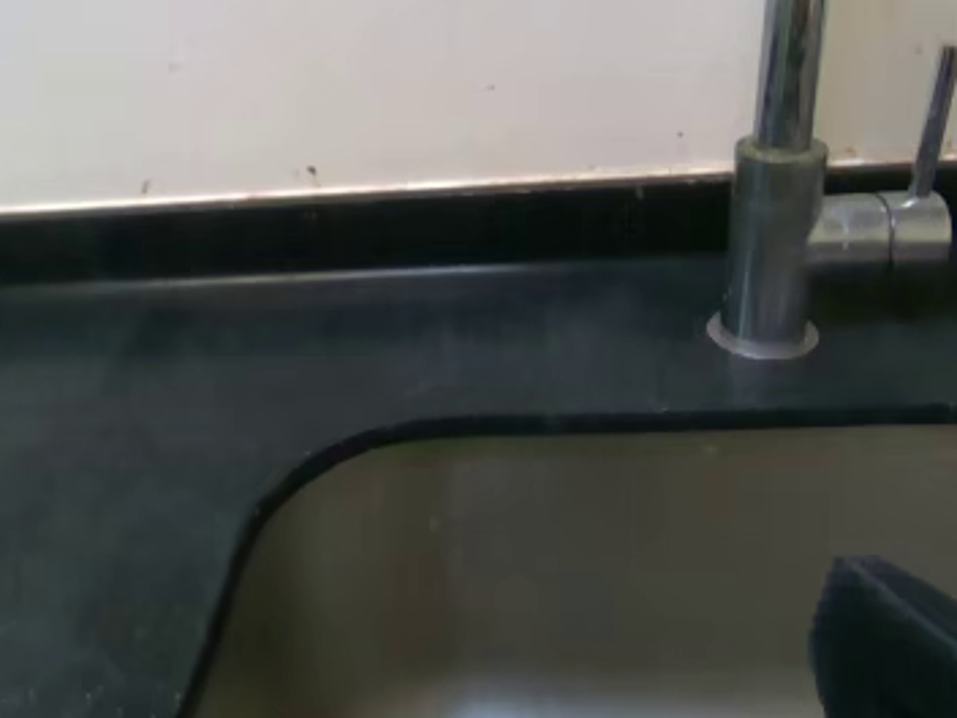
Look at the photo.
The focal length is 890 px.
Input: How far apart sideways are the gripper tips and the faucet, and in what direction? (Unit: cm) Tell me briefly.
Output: Maybe 17 cm right.
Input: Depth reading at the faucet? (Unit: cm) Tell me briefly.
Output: Depth: 37 cm.
